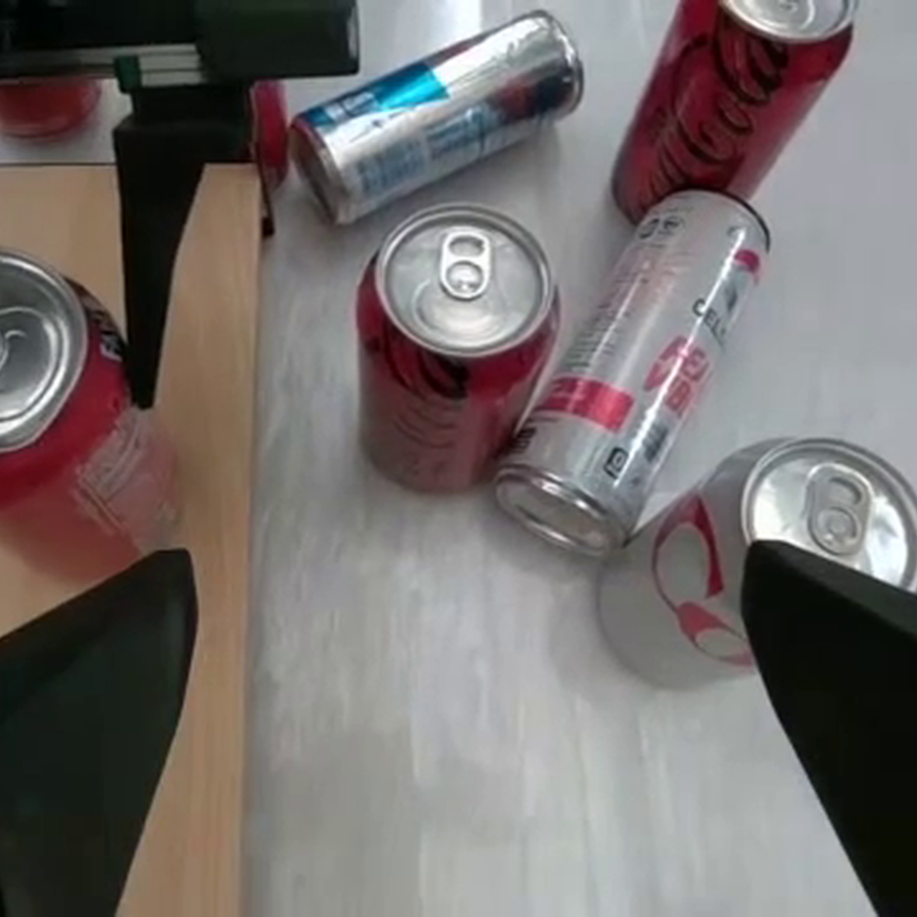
If this photo were rotated a quarter turn clockwise, would the silver can at 612,406 end up below or above the silver-topped can at 811,495? above
If this photo were mirrored horizontally, which would appear on the left, the silver can at 612,406 or the silver-topped can at 811,495? the silver-topped can
The red can at 755,52 would end up on which side, left or right, if the picture were turned through 180°? left
